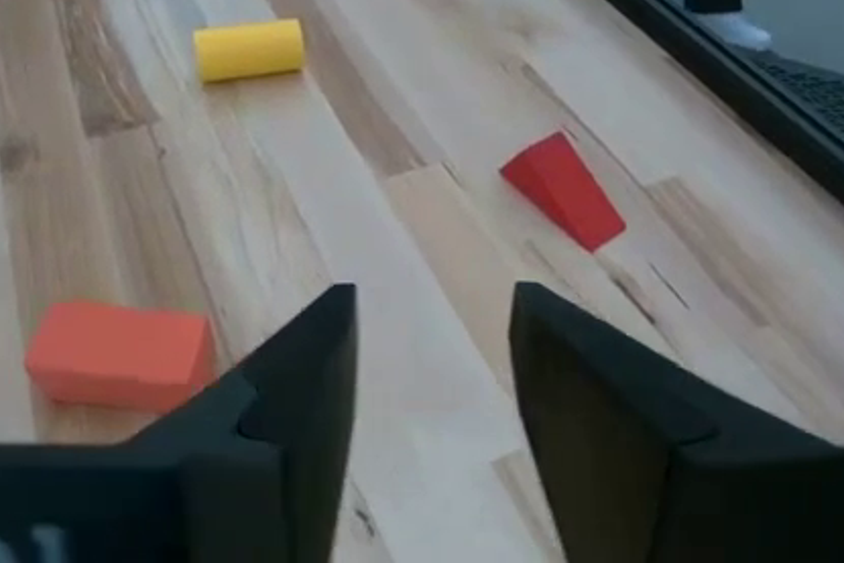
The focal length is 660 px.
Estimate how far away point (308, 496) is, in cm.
6.8
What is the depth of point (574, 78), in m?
0.408
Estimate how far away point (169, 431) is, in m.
0.060
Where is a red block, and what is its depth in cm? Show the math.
Location: (544, 173)
Edges: (529, 148), (597, 247)
Size in the image = √((597 - 529)² + (247 - 148)²) = 120 px
Physical size ≈ 5.9 cm
Depth = focal length × physical size / size in the image = 660 × 5.9 / 120 = 32.5 cm
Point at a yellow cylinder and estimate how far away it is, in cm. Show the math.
Location: (247, 51)
Edges: (195, 57), (302, 43)
Size in the image = √((302 - 195)² + (57 - 43)²) = 108 px
Physical size ≈ 6.1 cm
Depth = focal length × physical size / size in the image = 660 × 6.1 / 108 = 37.3 cm
